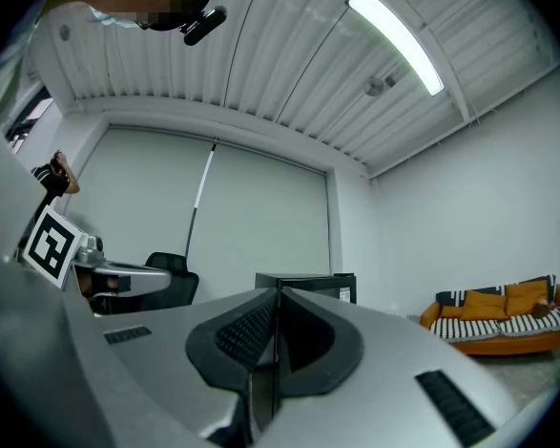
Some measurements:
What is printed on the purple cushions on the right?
The cushions on the right are orange, not purple, and they look plain.
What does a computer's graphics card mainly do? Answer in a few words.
Renders images for the display
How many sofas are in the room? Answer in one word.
One
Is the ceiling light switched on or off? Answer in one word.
On
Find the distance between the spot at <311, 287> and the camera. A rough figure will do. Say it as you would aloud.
Two feet
